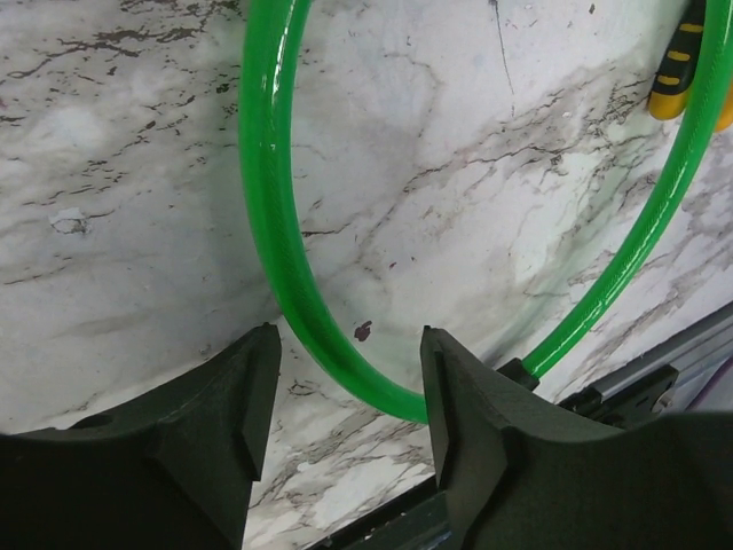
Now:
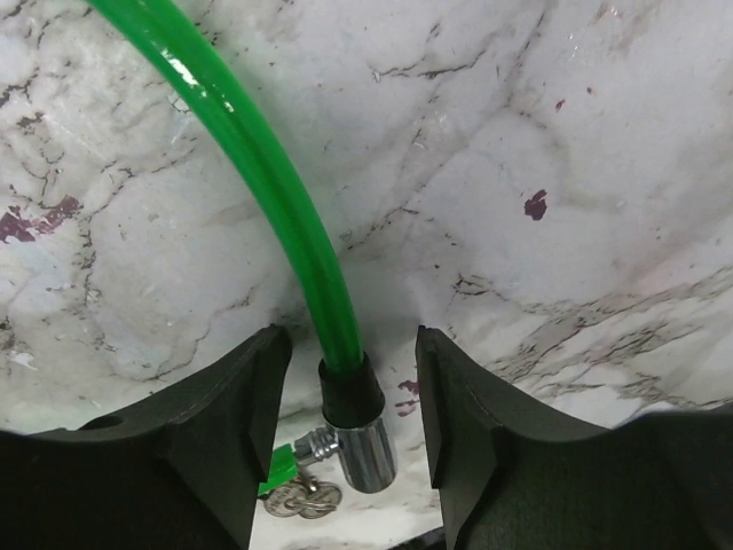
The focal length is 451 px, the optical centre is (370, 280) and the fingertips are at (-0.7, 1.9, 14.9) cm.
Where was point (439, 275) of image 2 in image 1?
[280, 381]
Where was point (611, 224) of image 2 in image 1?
[410, 345]
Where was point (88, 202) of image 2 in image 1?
out of view
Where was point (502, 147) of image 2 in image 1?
[347, 289]
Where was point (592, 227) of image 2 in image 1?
[397, 347]
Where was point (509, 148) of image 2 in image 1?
[352, 291]
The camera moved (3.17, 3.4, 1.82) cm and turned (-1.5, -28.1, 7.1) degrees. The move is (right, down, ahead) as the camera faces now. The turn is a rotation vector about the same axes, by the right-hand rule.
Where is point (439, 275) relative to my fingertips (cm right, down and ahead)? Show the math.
Same point in image 1: (280, 381)
Lens distortion: small
Without the rotation = (280, 381) rotated by (1.5, 28.1, -7.1) degrees = (519, 368)
Parallax in y = 368 − 275 = 93 px
Pixels from centre = 368 − 280 = 88 px
Depth = (focal length × move down − pixels from centre × move ahead) / parallax = (451 × 3.4 − 88 × 1.82) / 93 = (1533.4 − 160.16) / 93 = 1373.24 / 93 = 14.8 cm
Right of the camera = (x − centre x) × depth / focal length = (439 − 370) × 14.8 / 451 = 2.3 cm
Down from the camera = (y − centre y) × depth / focal length = (275 − 280) × 14.8 / 451 = -0.2 cm
From the fingertips = (right, down, depth) − fingertips = (2.3, -0.2, 14.8) − (-0.7, 1.9, 14.9) = (3.0, -2.1, -0.1) cm
Would closing now pinch that exact spot? maybe
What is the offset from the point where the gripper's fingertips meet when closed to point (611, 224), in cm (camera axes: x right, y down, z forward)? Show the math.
Same point in image 1: (410, 345)
Lens distortion: small
Without the rotation = (410, 345) rotated by (1.5, 28.1, -7.1) degrees = (673, 322)
Parallax in y = 322 − 224 = 98 px
Pixels from centre = 322 − 280 = 42 px
Depth = (focal length × move down − pixels from centre × move ahead) / parallax = (451 × 3.4 − 42 × 1.82) / 98 = (1533.4 − 76.44) / 98 = 1456.96 / 98 = 14.9 cm
Right of the camera = (x − centre x) × depth / focal length = (611 − 370) × 14.9 / 451 = 8.0 cm
Down from the camera = (y − centre y) × depth / focal length = (224 − 280) × 14.9 / 451 = -1.9 cm
From the fingertips = (right, down, depth) − fingertips = (8.0, -1.9, 14.9) − (-0.7, 1.9, 14.9) = (8.7, -3.8, 0.0) cm
Would closing now pinch that exact spot? no
